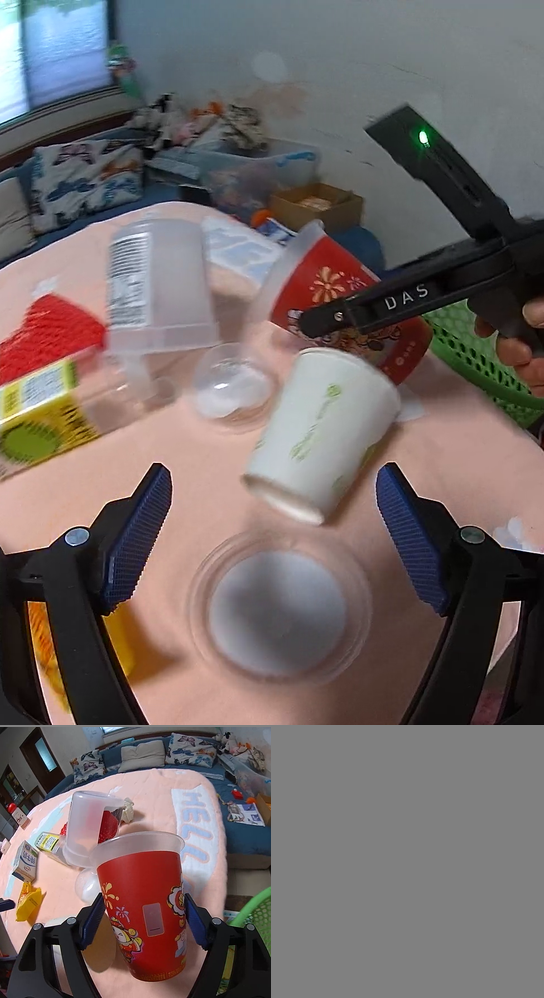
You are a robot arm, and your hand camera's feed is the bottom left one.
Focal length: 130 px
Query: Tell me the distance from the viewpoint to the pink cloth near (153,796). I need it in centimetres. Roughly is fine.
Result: 28cm
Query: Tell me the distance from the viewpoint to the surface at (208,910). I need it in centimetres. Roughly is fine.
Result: 13cm
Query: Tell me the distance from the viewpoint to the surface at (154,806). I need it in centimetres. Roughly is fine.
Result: 26cm
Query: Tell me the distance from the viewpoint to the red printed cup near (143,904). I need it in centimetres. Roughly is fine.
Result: 8cm
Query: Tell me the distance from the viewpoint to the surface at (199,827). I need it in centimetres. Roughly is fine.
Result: 20cm
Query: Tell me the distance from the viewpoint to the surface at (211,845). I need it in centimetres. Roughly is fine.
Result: 18cm
